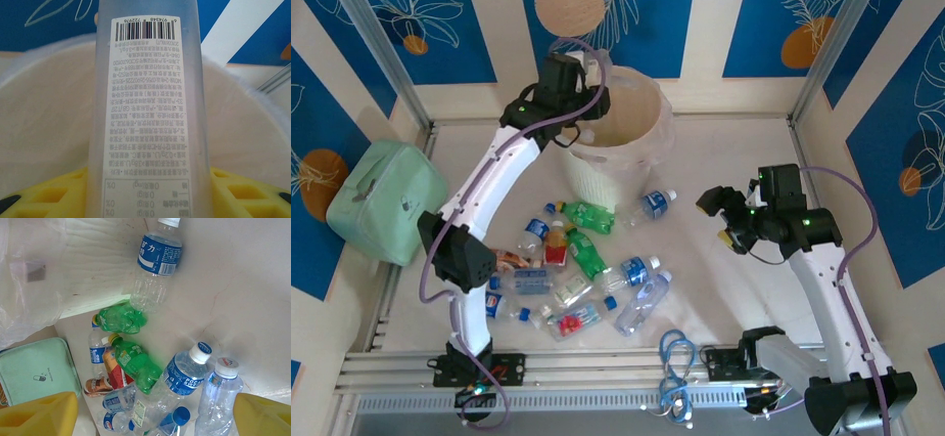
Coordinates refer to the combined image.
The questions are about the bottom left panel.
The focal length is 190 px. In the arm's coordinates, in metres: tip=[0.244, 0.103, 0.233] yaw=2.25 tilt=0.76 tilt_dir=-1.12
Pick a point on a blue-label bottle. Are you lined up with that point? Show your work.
Blue-label bottle: at (185, 374)
Spot straight below the gripper: (270, 321)
Offset right in the image ≈ -0.088 m
Offset up in the image ≈ -0.090 m
Image right, in the arm's axes = (cos(yaw), sin(yaw)) = (cos(2.25), sin(2.25)) = (-0.628, 0.778)
Image up, in the arm's axes = (-sin(yaw), cos(yaw)) = (-0.778, -0.628)
Move = offset right * image right + offset up * image up = -0.088 * (-0.628, 0.778) + (-0.090) * (-0.778, -0.628) = (0.125, -0.012) m
New position = tip + move = (0.244, 0.103) + (0.125, -0.012) = (0.369, 0.091) m
Distance to move = sqrt(0.125^2 + (-0.012)^2) = 0.126 m
Lined up (within 0.02 m)? 0.126 >= 0.02, so no
